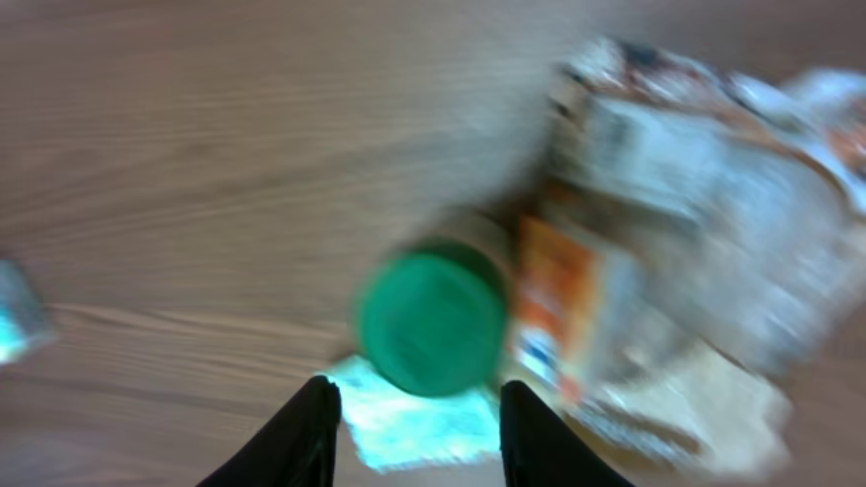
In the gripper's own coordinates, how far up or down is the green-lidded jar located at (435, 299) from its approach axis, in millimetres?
23 millimetres down
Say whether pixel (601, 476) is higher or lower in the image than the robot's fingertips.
lower
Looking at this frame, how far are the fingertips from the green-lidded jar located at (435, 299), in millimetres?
83 millimetres
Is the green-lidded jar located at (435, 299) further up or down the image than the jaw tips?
up
